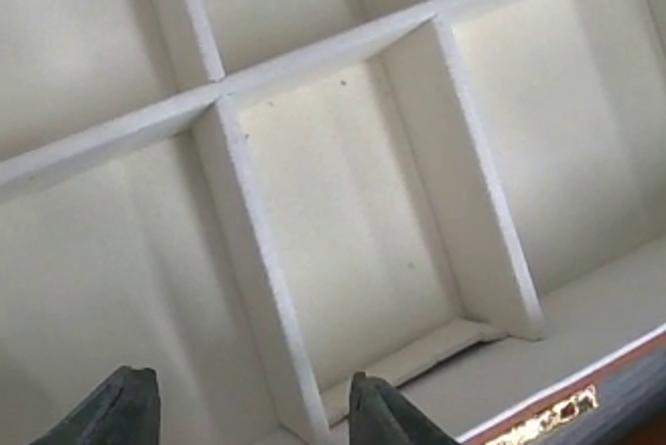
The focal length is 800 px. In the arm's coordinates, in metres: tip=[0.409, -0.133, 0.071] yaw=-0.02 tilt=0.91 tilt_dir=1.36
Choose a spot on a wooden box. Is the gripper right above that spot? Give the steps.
Wooden box: at (202, 43)
Where the gripper would land: (205, 368)
Error right in the image ≈ -0.007 m
Error up in the image ≈ 0.069 m
Image right, in the arm's axes = (cos(yaw), sin(yaw)) = (cos(-0.02), sin(-0.02)) = (1.000, -0.020)
Image up, in the arm's axes = (-sin(yaw), cos(yaw)) = (0.020, 1.000)
Move = error right × image right + error up × image up = -0.007 × (1.000, -0.020) + 0.069 × (0.020, 1.000) = (-0.006, 0.069) m
Goal = tip + move = (0.409, -0.133) + (-0.006, 0.069) = (0.403, -0.064) m
Distance to move = √((-0.006)² + 0.069²) = 0.069 m
Lined up (within 0.02 m)? 0.069 ≥ 0.02, so no
